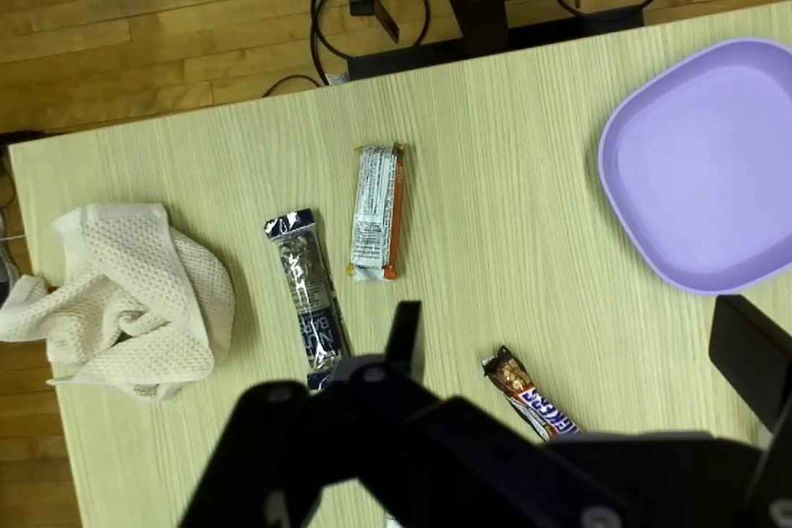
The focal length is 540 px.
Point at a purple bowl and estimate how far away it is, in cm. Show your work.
Pixel: (719, 168)
Endpoints: (672, 66), (788, 269)
Apparent size = √((788 - 672)² + (269 - 66)²) = 234 px
Real size ≈ 19.0 cm
Distance = focal length × real size / apparent size = 540 × 19.0 / 234 = 43.8 cm
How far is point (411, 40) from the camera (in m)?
1.182
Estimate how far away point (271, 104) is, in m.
0.496
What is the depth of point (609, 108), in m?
0.465
